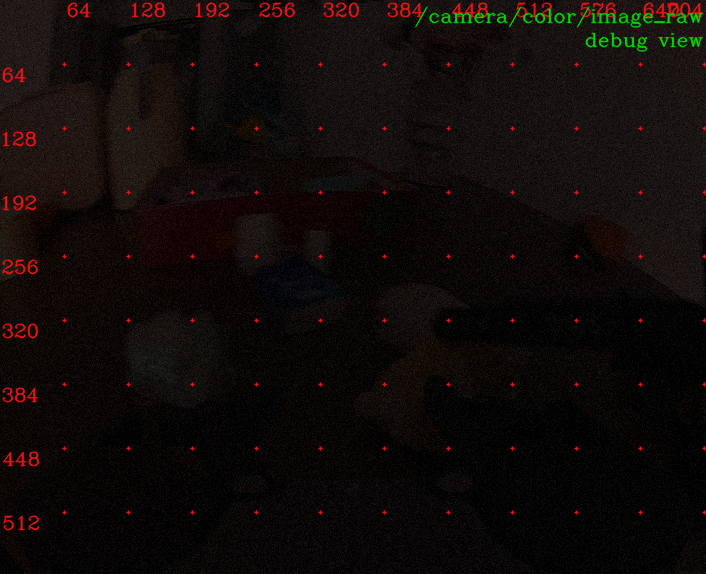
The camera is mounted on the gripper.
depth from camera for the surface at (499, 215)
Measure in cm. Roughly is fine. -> 62 cm.
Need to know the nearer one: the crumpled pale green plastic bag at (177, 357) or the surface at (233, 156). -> The crumpled pale green plastic bag at (177, 357).
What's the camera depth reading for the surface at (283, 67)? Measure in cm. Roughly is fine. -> 262 cm.
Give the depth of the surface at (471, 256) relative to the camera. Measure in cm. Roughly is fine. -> 43 cm.
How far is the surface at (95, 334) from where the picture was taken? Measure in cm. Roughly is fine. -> 24 cm.
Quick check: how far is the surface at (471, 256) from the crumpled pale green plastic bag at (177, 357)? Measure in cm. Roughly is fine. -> 37 cm.
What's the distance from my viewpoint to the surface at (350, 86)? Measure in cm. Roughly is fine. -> 156 cm.
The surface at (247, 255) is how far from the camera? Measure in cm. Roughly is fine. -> 31 cm.
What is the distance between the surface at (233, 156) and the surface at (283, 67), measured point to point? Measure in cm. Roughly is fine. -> 93 cm.
